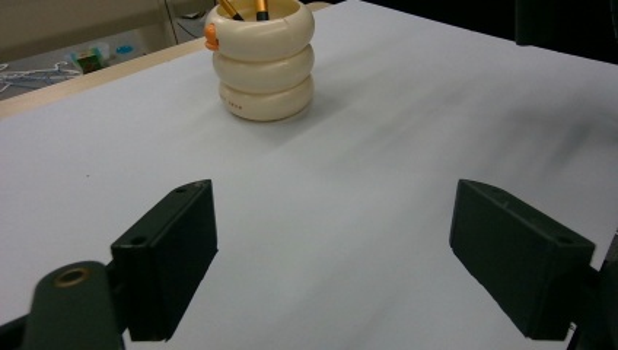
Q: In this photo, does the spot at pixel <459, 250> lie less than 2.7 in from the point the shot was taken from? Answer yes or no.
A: no
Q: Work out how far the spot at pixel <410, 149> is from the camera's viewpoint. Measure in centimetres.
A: 30.1 cm
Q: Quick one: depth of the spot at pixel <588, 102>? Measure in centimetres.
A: 36.0 cm
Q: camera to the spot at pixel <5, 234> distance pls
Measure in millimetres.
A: 232 mm
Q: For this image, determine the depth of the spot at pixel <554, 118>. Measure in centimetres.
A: 33.7 cm
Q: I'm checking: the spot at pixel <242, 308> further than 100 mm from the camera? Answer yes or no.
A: yes
